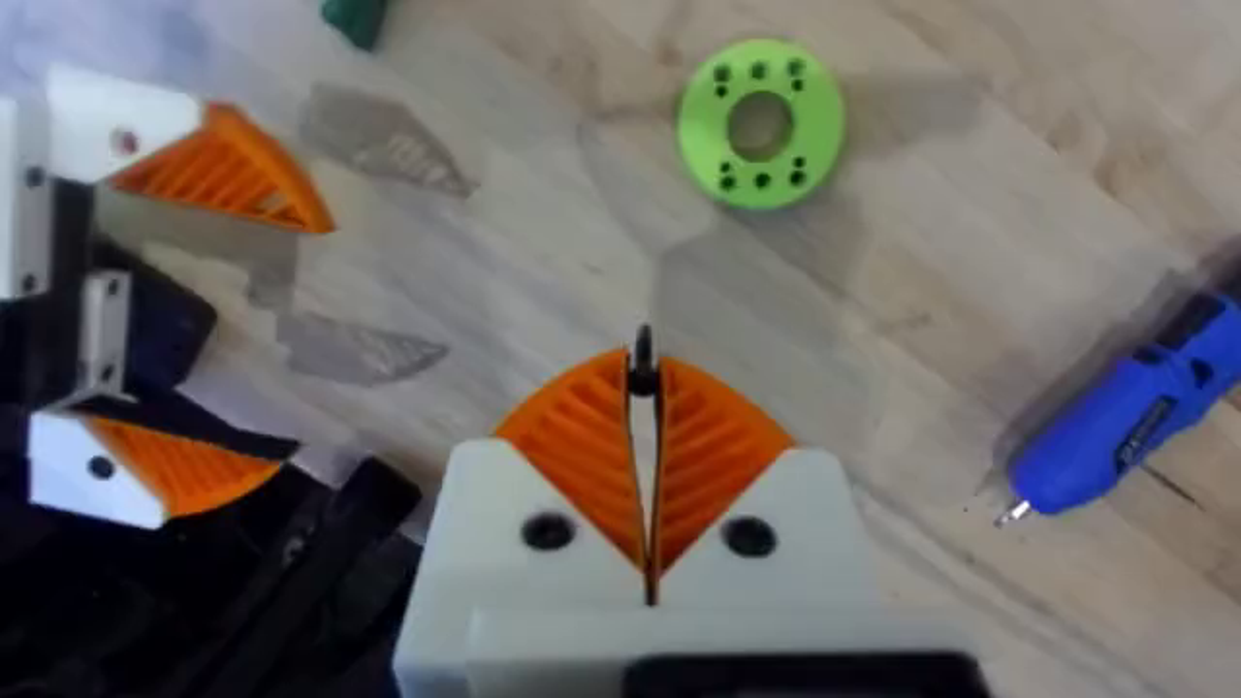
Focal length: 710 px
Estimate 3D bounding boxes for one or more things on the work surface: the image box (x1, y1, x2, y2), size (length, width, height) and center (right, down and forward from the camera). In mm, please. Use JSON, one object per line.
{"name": "lime green round disc", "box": [677, 39, 845, 209], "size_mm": [87, 86, 22], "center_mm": [77, -125, 394]}

